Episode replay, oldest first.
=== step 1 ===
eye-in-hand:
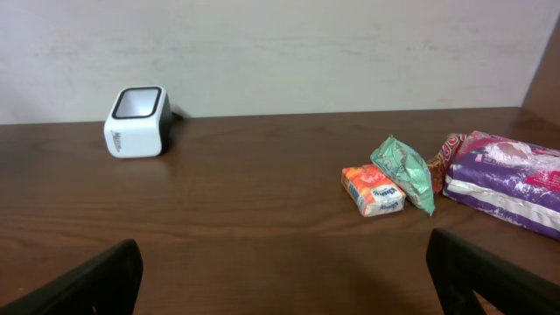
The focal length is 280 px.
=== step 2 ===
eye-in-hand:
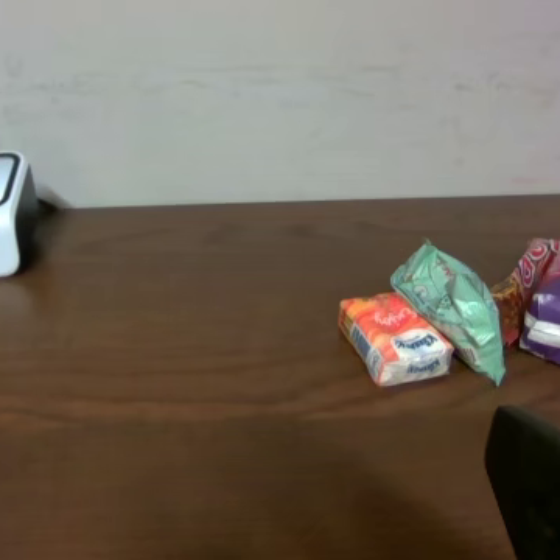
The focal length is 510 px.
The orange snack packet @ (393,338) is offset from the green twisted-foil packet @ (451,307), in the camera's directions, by 4.0 cm to the left, 2.2 cm down and 0.3 cm forward.
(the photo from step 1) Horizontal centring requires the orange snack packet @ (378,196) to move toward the left.
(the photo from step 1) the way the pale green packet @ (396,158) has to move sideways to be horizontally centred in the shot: left.
